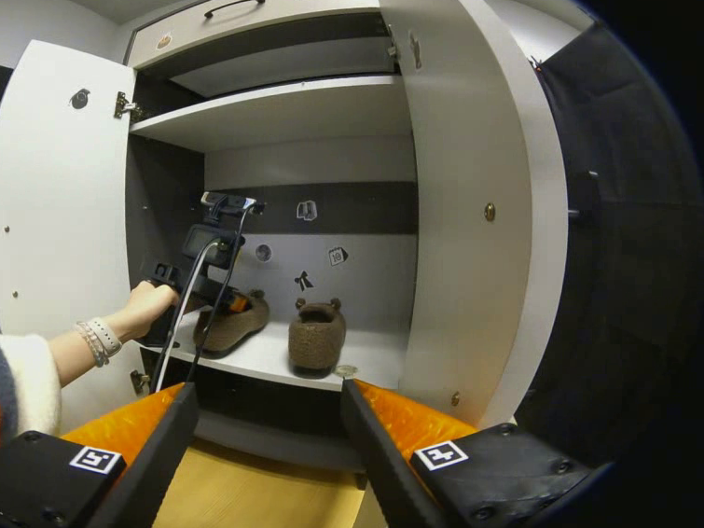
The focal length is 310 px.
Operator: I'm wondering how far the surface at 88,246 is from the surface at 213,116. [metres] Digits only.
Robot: 0.326
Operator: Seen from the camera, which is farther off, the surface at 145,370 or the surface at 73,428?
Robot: surface at 145,370
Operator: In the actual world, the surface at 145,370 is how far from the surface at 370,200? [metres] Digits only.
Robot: 0.610
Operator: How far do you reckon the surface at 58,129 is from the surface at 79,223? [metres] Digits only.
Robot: 0.181
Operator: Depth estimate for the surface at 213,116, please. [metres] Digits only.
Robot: 0.402
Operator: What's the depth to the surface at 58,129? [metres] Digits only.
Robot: 0.225
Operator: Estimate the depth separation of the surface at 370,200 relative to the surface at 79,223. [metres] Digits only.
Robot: 0.312
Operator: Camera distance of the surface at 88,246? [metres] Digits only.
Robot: 0.324
